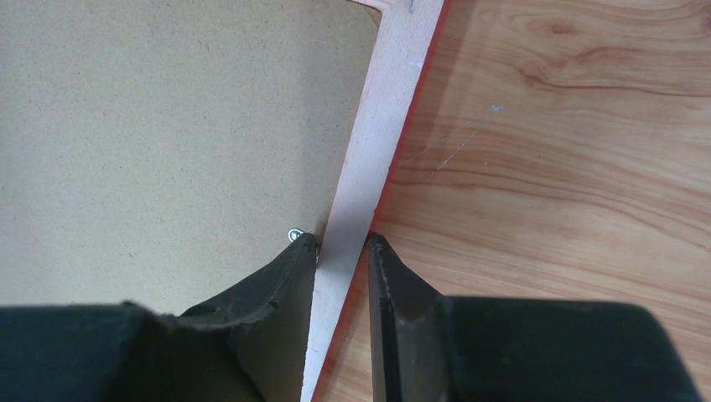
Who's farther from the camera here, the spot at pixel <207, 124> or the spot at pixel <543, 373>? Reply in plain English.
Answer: It's the spot at pixel <207, 124>.
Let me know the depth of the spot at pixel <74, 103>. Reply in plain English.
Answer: The depth is 6.8 inches.
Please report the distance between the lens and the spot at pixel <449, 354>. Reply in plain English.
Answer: The depth is 1.2 inches.
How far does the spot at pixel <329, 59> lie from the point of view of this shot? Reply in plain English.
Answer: I'd say 5.1 inches.
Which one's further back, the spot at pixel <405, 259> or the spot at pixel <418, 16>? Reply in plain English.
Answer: Looks like the spot at pixel <405, 259>.
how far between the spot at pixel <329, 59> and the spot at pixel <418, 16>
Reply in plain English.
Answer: That's roughly 1.3 inches.
